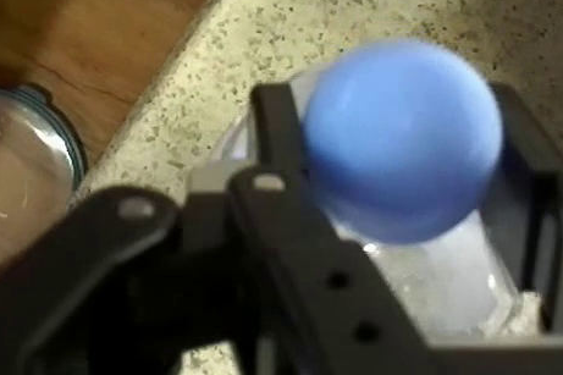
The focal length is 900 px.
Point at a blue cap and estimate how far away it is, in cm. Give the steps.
Location: (403, 131)
Edges: (393, 42), (416, 242)
Span in the image = sqrt((416 - 393)**2 + (242 - 42)**2) = 201 px
True span ~ 3.5 cm
Distance from the camera = focal length * true span / span in the image = 900 * 3.5 / 201 = 15.7 cm
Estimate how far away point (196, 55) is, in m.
0.46
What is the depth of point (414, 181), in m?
0.15
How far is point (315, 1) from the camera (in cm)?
47.1
